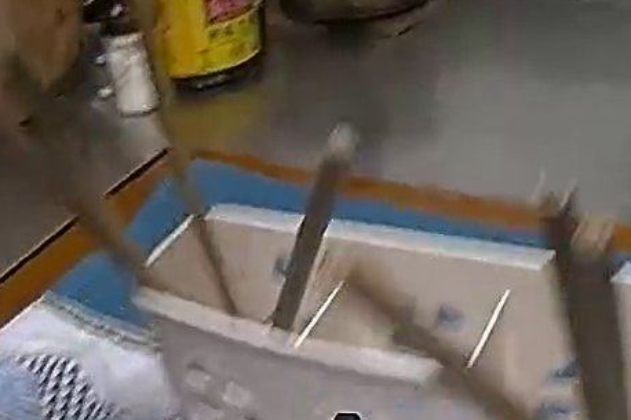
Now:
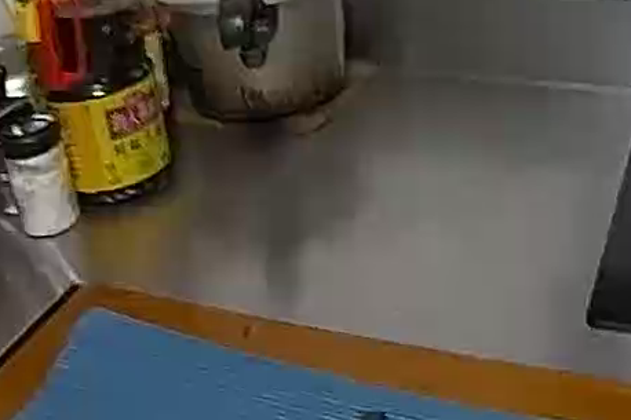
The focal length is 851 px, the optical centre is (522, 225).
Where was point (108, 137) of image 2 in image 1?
[203, 22]
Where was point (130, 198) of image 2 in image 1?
[219, 84]
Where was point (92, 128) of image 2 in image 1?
[189, 13]
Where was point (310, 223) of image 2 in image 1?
[391, 119]
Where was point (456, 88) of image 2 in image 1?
[537, 6]
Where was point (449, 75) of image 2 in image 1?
out of view
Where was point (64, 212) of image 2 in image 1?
[155, 93]
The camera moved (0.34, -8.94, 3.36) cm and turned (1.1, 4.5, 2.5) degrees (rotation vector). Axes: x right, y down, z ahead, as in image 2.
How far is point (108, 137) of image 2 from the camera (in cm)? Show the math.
Match in image 1: (203, 22)
Lens distortion: too large to triangulate
Depth ≈ 73.8 cm
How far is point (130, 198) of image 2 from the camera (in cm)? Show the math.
Match in image 1: (219, 84)
Lens distortion: too large to triangulate
Depth ≈ 78.2 cm
